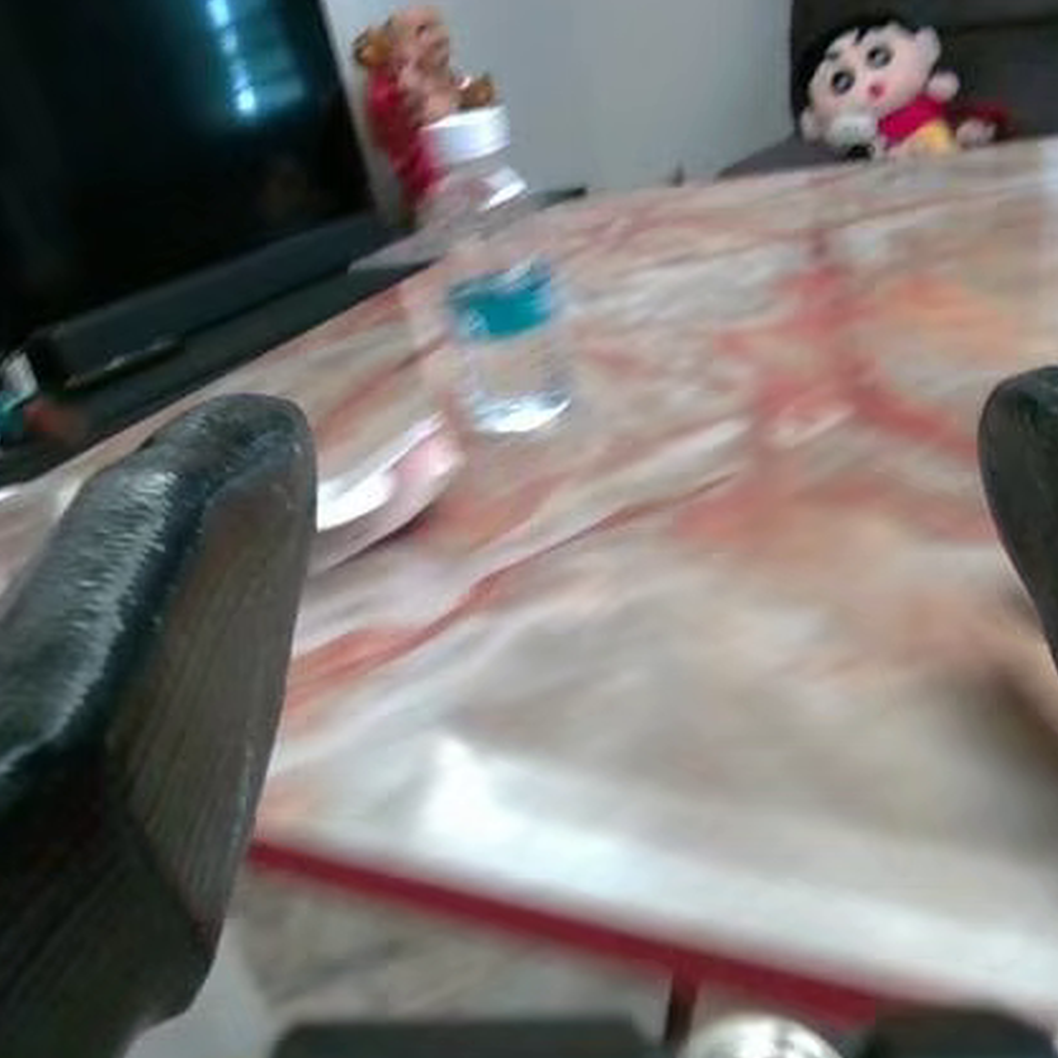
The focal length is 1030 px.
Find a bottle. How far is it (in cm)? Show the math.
Position in the image: (503, 298)
Edges: (463, 111), (530, 429)
Size in the image = √((530 − 463)² + (429 − 111)²) = 325 px
Physical size ≈ 13.5 cm
Depth = focal length × physical size / size in the image = 1030 × 13.5 / 325 = 42.8 cm
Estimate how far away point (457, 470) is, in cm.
42.1
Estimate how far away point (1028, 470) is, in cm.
9.0
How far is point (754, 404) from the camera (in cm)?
43.4
